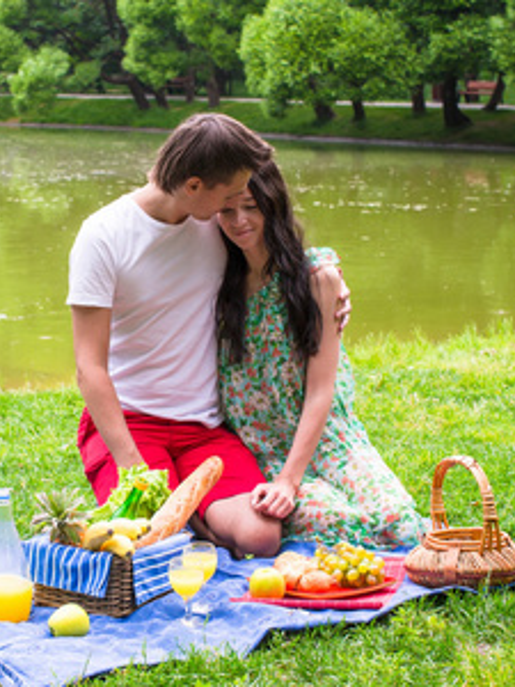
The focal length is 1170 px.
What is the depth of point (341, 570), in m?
3.570
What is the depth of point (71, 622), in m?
3.322
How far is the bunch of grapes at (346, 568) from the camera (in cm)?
357.0
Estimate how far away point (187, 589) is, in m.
3.229
